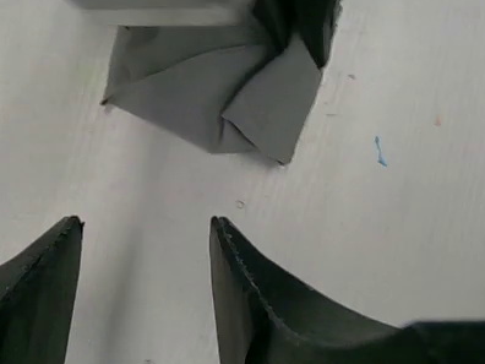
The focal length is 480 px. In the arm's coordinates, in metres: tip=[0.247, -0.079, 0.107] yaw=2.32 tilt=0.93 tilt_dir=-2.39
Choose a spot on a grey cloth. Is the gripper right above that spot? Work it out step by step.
Grey cloth: pixel (233, 93)
Where the gripper would land: (157, 211)
Offset right in the picture ≈ 0.040 m
Offset up in the picture ≈ 0.062 m
Picture right, in the arm's axes = (cos(yaw), sin(yaw)) = (cos(2.32), sin(2.32)) = (-0.681, 0.732)
Picture up, in the arm's axes = (-sin(yaw), cos(yaw)) = (-0.732, -0.681)
Move = offset right × picture right + offset up × picture up = 0.040 × (-0.681, 0.732) + 0.062 × (-0.732, -0.681) = (-0.073, -0.013) m
Target = tip + move = (0.247, -0.079) + (-0.073, -0.013) = (0.174, -0.092) m
Length of the move = √((-0.073)² + (-0.013)²) = 0.074 m
Lined up (within 0.02 m)? 0.074 ≥ 0.02, so no
